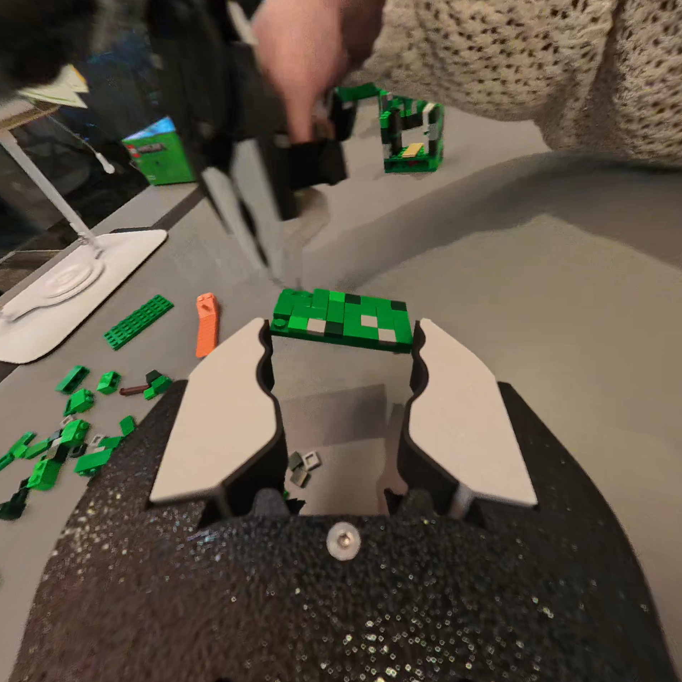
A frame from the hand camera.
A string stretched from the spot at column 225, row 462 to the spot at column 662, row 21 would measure 30.2 cm.
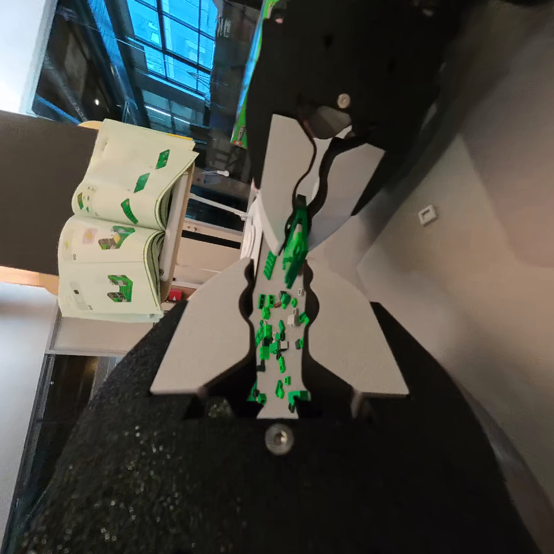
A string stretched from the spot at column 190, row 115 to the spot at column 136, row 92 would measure 101.4 cm.
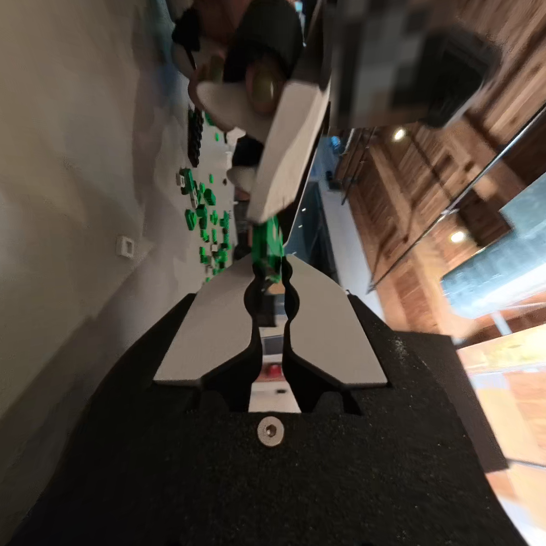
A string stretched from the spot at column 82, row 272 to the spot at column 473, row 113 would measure 416.5 cm.
